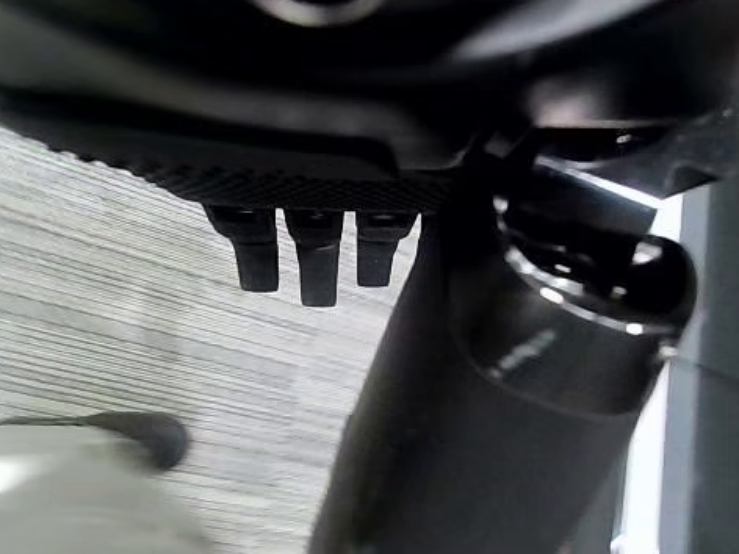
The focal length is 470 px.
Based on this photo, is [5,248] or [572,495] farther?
[5,248]

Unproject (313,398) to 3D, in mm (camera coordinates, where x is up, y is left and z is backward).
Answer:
(-161, 73, -624)

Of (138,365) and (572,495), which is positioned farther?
(138,365)

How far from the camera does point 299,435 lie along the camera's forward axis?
24.05 inches

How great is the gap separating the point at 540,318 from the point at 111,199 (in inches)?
23.90

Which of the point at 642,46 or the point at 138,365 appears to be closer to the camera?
the point at 642,46

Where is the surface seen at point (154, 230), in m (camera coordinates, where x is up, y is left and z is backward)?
(0.055, 0.259, -0.579)

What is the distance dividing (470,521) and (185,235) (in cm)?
57.5

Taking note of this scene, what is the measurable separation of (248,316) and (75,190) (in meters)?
0.241

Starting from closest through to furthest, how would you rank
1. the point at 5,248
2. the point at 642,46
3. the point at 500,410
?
the point at 642,46
the point at 500,410
the point at 5,248

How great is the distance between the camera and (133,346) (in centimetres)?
55.4

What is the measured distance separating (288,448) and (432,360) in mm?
577

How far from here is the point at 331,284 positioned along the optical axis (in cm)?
17.1

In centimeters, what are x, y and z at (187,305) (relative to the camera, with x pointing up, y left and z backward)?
(-3.6, 22.2, -58.2)

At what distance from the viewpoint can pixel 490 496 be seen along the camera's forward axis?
7.8 centimetres

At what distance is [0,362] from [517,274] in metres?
0.610

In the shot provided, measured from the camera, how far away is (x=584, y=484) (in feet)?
0.247

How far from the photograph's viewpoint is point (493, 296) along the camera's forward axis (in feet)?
0.219

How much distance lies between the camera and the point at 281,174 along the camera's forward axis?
7.0cm

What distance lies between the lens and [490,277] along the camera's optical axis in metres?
0.067

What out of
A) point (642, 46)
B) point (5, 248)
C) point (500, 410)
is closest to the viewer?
point (642, 46)

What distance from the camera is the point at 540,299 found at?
0.063 metres
